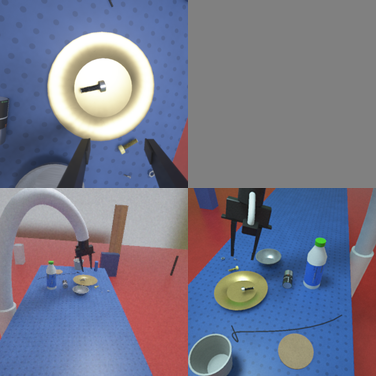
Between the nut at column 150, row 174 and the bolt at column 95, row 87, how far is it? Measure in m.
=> 0.207 m
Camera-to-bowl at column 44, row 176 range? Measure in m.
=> 0.237 m
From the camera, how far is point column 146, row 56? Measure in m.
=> 0.239 m
